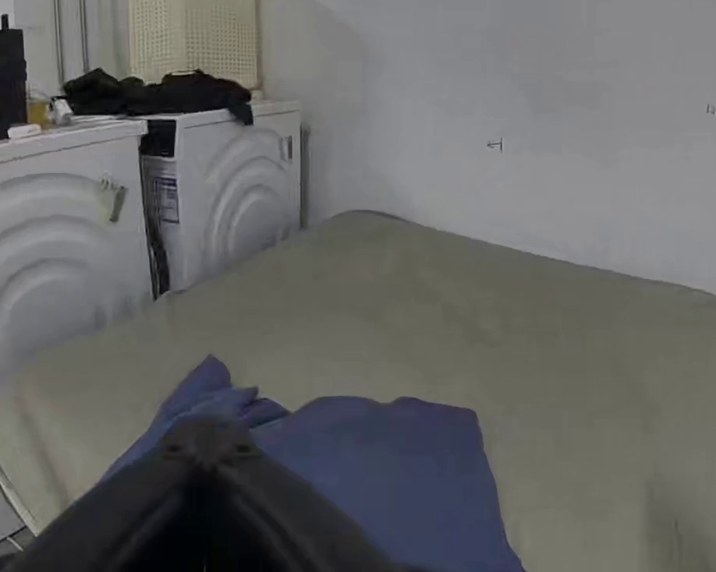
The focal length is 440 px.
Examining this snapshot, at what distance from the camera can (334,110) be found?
1393 mm

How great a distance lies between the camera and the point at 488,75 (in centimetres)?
116.5

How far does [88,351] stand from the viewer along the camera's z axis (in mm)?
594

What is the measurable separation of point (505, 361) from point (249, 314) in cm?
44.4

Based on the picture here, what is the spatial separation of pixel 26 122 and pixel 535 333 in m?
1.01

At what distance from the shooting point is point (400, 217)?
144.1cm

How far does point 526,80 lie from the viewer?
113.1 centimetres

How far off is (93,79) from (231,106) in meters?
0.40

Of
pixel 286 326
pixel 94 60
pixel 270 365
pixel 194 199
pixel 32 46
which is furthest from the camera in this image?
pixel 94 60

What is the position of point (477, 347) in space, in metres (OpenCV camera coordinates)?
(0.206, 0.103, 0.746)

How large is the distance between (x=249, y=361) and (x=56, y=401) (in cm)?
28.7

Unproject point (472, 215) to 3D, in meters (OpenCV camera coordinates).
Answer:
(0.354, -0.203, 1.335)

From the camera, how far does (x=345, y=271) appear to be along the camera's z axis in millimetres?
990

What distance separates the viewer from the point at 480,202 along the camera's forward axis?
1311 millimetres

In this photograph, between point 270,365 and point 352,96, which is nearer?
point 270,365

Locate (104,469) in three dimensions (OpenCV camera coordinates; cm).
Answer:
(-26.7, 21.8, 41.5)

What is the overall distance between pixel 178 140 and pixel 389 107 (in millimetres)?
721

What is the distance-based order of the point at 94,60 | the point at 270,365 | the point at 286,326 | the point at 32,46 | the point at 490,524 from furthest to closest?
the point at 94,60
the point at 32,46
the point at 286,326
the point at 270,365
the point at 490,524

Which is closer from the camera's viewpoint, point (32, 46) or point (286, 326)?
point (286, 326)

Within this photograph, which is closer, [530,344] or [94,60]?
[530,344]

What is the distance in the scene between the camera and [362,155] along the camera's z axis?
1.42 metres

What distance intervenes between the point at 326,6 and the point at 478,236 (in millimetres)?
872

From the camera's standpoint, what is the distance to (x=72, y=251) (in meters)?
0.67
